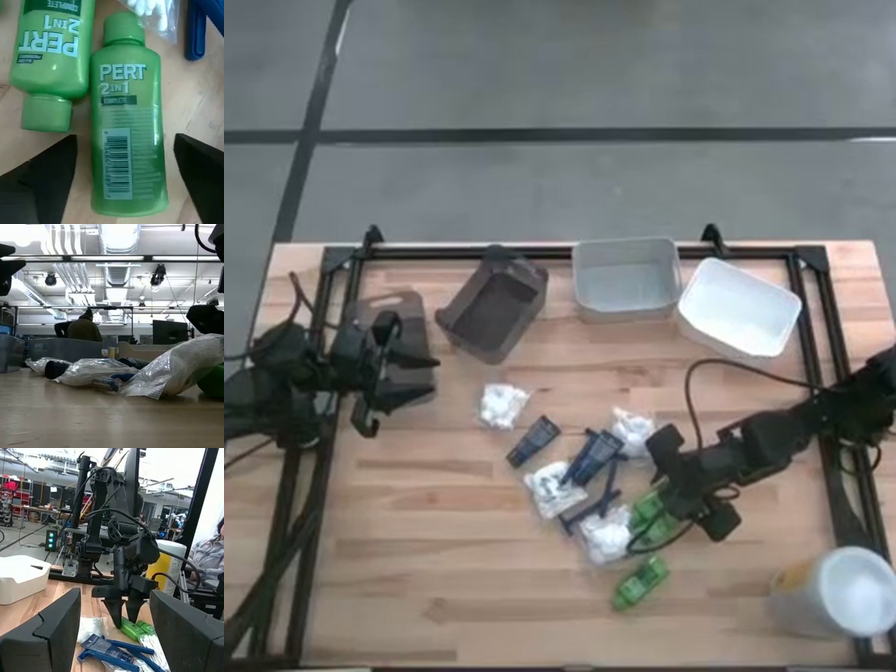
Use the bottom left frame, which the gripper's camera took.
Next: the surface at x=205, y=608 or the surface at x=68, y=620, which is closer to the camera?
=> surface at x=68, y=620
Looking at this photo, what's the depth of the surface at x=74, y=596? (Unit: cm) No need to be exact. Digits only.
=> 9
Which of the surface at x=21, y=660 and the surface at x=183, y=614 is the camera farther from?
=> surface at x=183, y=614
